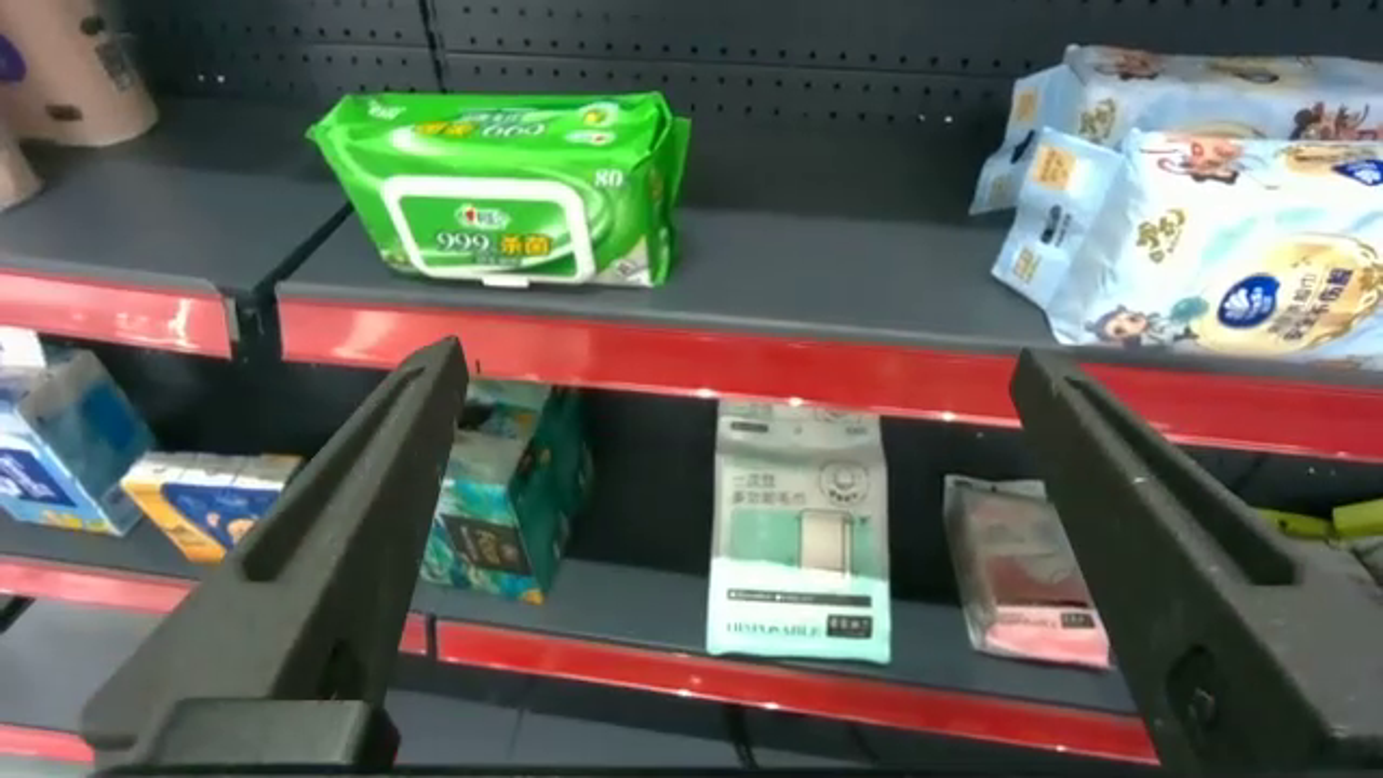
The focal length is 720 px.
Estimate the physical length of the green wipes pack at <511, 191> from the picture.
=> That's around 18.4 cm.
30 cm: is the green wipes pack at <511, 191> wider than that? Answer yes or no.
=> no
